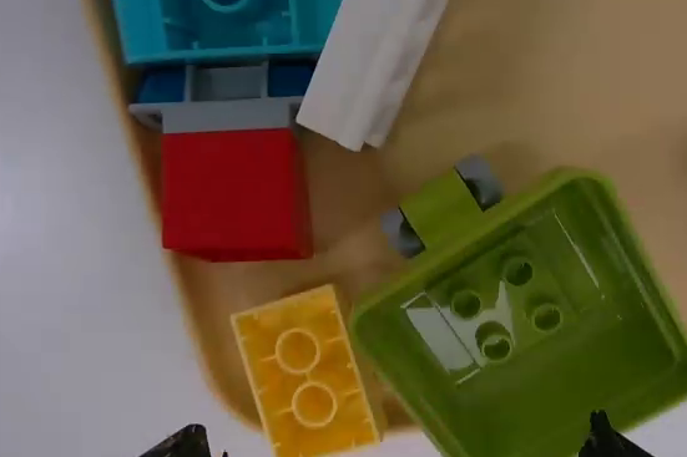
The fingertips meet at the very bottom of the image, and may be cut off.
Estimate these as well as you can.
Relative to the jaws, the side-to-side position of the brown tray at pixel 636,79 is 0.07 metres right.
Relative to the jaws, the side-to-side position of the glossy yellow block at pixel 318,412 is 0.02 metres left.
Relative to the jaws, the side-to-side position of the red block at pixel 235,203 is 0.04 metres left.
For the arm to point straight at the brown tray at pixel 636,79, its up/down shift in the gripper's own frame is 0.06 metres up.
